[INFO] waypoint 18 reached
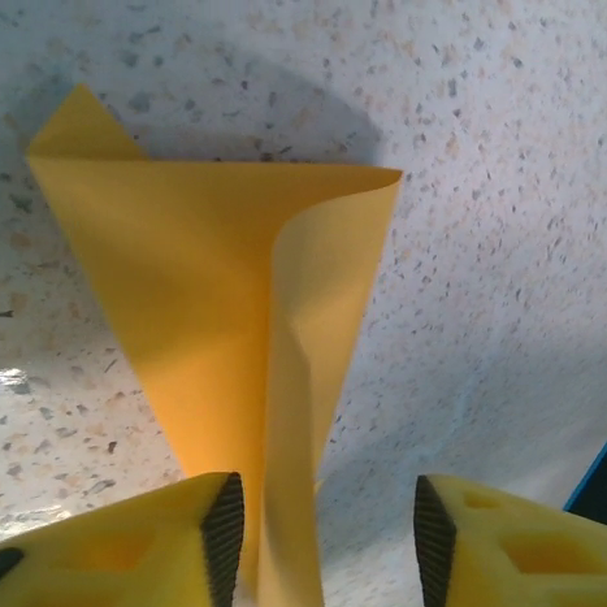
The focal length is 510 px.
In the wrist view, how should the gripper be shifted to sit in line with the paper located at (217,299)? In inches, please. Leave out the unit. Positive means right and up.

[-1.0, 0.9]

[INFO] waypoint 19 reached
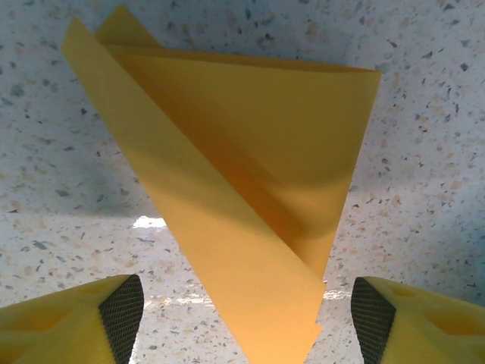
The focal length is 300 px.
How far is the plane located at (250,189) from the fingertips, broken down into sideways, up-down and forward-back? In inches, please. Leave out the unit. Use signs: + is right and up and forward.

[0.0, 0.9, 0.9]

